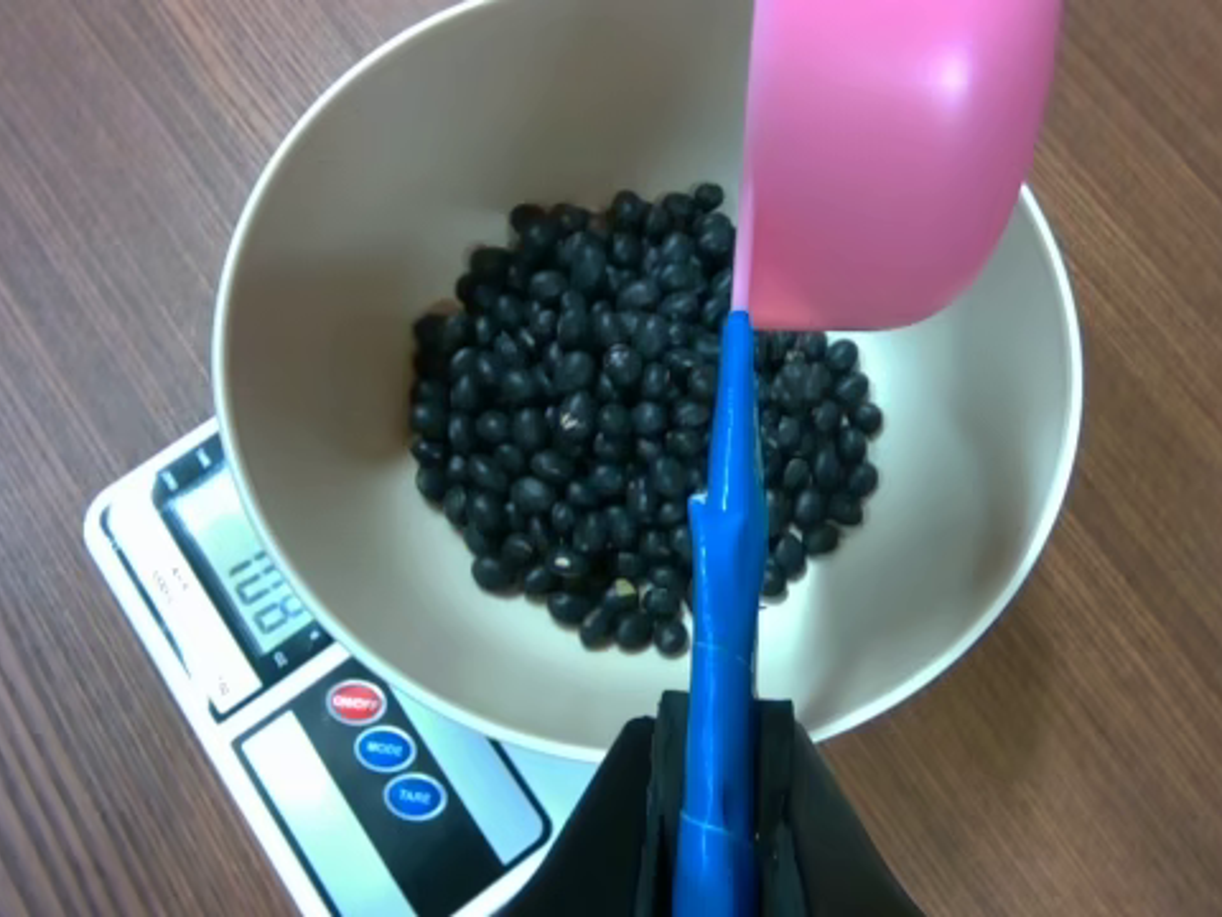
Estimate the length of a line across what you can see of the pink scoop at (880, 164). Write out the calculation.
True span ~ 3.9 cm
Opposite edges: (747, 164), (1029, 164)
Span in the image = 1029 - 747 = 282 px
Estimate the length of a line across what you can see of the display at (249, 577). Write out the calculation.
True span ~ 4.9 cm
Opposite edges: (196, 487), (285, 638)
Span in the image = sqrt((285 - 196)**2 + (638 - 487)**2) = 175 px
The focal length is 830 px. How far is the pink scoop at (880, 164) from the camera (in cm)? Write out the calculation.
Depth = focal length * true span / span in the image = 830 * 3.9 / 282 = 11.5 cm
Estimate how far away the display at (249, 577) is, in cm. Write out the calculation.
Depth = focal length * true span / span in the image = 830 * 4.9 / 175 = 23.2 cm
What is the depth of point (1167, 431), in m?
0.279
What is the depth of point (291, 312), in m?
0.168
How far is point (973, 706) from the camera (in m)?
0.247
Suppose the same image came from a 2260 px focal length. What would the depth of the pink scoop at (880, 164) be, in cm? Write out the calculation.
Depth = focal length * true span / span in the image = 2260 * 3.9 / 282 = 31.3 cm
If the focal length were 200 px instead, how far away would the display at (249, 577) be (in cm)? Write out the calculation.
Depth = focal length * true span / span in the image = 200 * 4.9 / 175 = 5.6 cm
